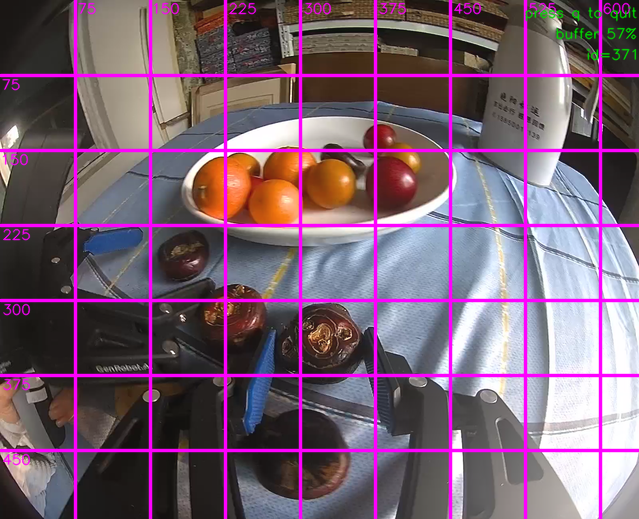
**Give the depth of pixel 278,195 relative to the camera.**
15.4 centimeters

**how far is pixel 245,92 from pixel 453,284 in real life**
130.1 centimeters

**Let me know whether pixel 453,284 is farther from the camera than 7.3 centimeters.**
yes

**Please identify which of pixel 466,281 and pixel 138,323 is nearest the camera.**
pixel 138,323

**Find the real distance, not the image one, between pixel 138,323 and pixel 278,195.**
11.4 centimeters

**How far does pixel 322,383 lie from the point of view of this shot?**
10.4 centimeters

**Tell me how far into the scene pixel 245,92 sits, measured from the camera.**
95.1 centimeters

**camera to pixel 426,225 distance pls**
18.5 centimeters

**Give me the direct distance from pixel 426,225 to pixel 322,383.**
14.7 centimeters

